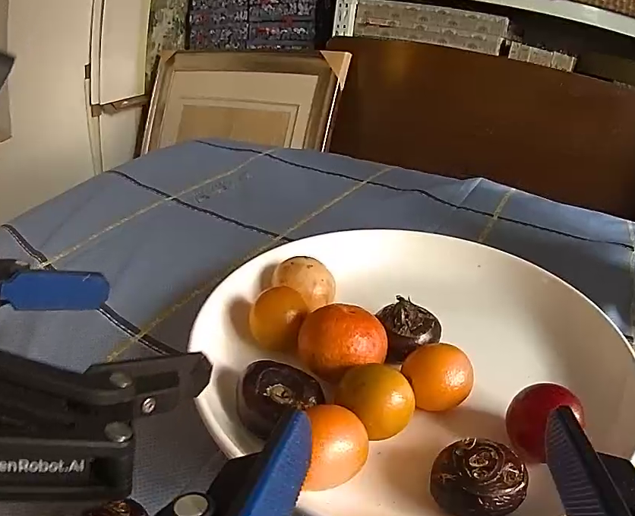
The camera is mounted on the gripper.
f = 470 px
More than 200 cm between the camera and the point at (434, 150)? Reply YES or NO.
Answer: NO
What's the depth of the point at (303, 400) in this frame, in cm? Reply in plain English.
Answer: In this image, the depth of the point at (303, 400) is roughly 21.6 cm.
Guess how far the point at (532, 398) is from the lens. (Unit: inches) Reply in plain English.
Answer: The point at (532, 398) sits 7.7 in from the camera.
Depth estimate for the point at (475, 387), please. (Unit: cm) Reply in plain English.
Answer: From the viewpoint of this photo, the point at (475, 387) is 25.1 cm away.
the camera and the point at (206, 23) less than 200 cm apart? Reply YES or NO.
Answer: YES
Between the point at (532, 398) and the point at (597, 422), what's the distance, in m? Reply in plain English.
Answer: In the real scene, the point at (532, 398) and the point at (597, 422) are separated by 0.056 m, point to point.
